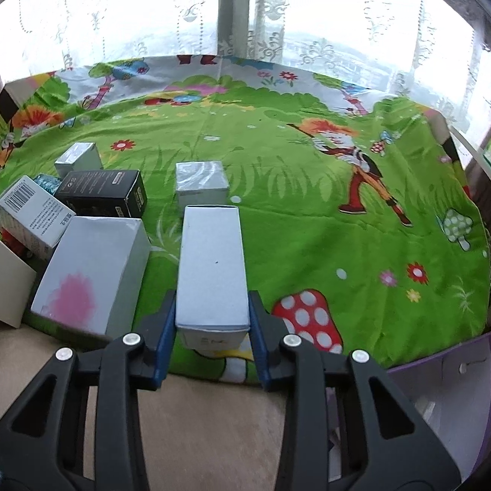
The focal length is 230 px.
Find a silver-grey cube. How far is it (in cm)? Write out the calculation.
Location: (202, 183)
Edge pixels: (175, 189), (226, 178)
Size in the image = √((226 − 175)² + (189 − 178)²) = 52 px
Actual size ≈ 4.5 cm
Distance from the camera = focal length × actual size ÷ size in the image = 230 × 4.5 ÷ 52 = 19.9 cm
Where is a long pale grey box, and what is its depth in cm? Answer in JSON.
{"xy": [211, 264], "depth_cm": 12.0}
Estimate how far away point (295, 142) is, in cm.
30.5
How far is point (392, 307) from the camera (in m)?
0.153
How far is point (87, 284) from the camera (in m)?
0.133
